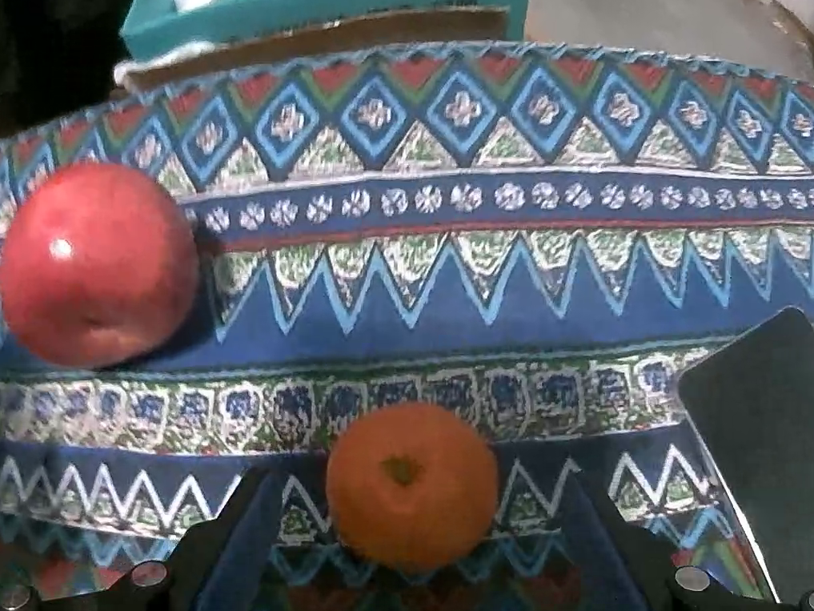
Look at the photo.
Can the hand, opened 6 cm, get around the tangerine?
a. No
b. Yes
b
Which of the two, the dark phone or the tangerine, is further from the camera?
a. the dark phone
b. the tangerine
a
